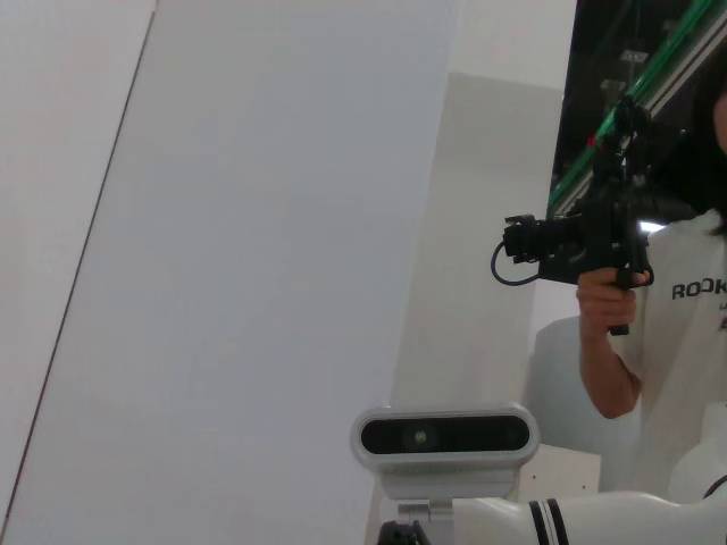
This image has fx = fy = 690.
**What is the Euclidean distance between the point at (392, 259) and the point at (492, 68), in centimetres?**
approx 129.5 centimetres

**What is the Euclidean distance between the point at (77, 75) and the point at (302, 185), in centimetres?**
approx 27.0 centimetres

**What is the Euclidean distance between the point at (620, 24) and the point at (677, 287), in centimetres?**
approx 389.7 centimetres

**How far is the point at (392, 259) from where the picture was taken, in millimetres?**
It's 824 millimetres away.

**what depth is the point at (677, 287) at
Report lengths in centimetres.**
I'd say 112.4 centimetres.

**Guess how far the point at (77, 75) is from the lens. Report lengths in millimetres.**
727 millimetres, roughly.

